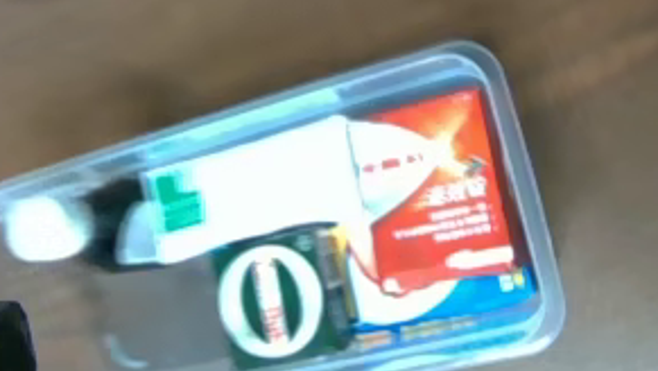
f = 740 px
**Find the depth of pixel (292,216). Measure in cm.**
Approximately 37.9 centimeters.

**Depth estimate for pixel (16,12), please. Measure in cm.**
Approximately 52.9 centimeters.

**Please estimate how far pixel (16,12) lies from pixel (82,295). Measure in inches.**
Approximately 8.0 inches.

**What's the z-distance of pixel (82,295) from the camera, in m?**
Approximately 0.506 meters.

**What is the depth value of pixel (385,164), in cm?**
Approximately 35.2 centimeters.

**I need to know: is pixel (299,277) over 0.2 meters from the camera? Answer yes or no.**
Yes.

